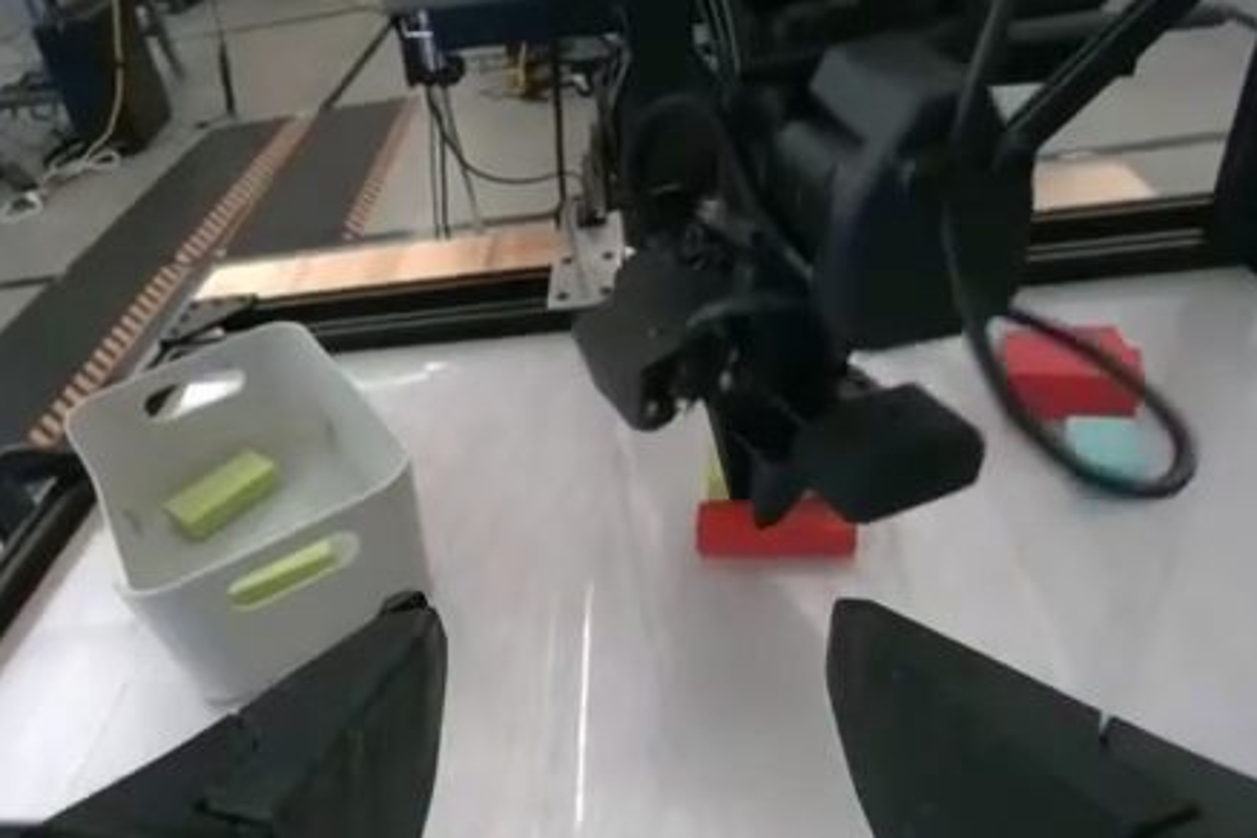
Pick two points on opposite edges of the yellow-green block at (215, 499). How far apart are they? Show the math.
Actual size ≈ 6.2 cm
Edges: (177, 525), (270, 463)
Apparent size = √((270 - 177)² + (525 - 463)²) = 112 px
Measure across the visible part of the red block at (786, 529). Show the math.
Actual size ≈ 7.2 cm
Edges: (698, 529), (853, 529)
Apparent size = 853 - 698 = 155 px
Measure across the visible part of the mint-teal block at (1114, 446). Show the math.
Actual size ≈ 3.5 cm
Edges: (1071, 446), (1146, 446)
Apparent size = 1146 - 1071 = 75 px
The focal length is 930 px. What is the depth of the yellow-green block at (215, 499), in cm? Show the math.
Depth = focal length × actual size / apparent size = 930 × 6.2 / 112 = 51.5 cm
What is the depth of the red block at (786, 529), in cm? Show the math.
Depth = focal length × actual size / apparent size = 930 × 7.2 / 155 = 43.2 cm
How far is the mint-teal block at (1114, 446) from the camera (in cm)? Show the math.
Depth = focal length × actual size / apparent size = 930 × 3.5 / 75 = 43.4 cm
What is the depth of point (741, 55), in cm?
26.7
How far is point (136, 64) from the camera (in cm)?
408.0
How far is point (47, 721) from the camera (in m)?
0.444
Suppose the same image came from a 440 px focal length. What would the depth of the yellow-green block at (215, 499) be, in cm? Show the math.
Depth = focal length × actual size / apparent size = 440 × 6.2 / 112 = 24.4 cm
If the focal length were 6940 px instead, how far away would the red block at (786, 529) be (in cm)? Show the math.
Depth = focal length × actual size / apparent size = 6940 × 7.2 / 155 = 322.4 cm
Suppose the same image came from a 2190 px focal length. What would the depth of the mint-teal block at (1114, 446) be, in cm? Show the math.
Depth = focal length × actual size / apparent size = 2190 × 3.5 / 75 = 102.2 cm
